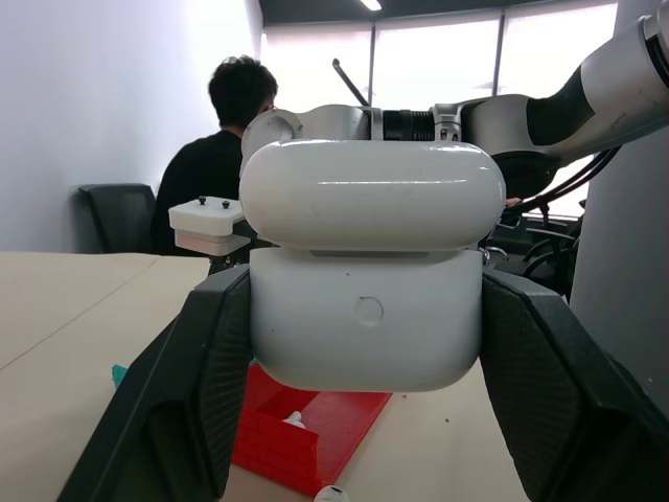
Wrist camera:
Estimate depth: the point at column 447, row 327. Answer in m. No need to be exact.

0.08

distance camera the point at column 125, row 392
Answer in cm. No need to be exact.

6

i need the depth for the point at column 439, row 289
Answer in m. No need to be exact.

0.08

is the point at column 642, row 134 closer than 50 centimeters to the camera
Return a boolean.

true

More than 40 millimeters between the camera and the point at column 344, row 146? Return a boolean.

true

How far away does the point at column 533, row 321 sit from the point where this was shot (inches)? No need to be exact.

3

